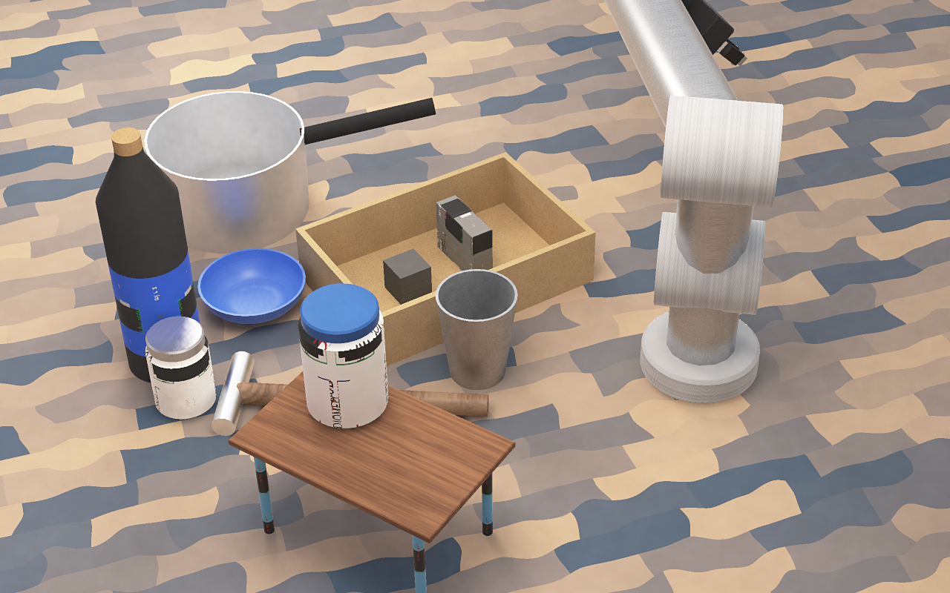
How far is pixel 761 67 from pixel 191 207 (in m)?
0.878

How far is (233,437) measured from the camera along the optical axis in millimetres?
1564

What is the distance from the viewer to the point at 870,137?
2.182 m

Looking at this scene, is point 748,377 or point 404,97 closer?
point 748,377

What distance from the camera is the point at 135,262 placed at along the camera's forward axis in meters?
1.706

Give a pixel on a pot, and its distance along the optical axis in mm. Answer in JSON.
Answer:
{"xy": [243, 149], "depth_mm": 2132}

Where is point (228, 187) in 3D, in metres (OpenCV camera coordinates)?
(-0.299, -0.132, 1.936)

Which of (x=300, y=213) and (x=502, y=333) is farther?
(x=300, y=213)

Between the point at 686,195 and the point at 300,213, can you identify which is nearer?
the point at 686,195

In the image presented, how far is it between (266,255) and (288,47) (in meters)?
0.540

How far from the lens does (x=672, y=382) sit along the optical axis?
1772mm

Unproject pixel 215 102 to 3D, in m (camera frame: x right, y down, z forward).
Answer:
(-0.339, -0.254, 2.083)

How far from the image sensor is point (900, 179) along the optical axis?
2.105 metres

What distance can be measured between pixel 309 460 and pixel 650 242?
0.647 metres

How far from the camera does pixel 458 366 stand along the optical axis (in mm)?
1785

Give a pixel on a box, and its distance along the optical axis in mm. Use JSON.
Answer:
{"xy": [463, 236], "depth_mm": 1922}

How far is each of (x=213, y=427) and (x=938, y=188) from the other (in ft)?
3.281

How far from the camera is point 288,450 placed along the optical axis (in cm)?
154.9

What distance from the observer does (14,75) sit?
2.333m
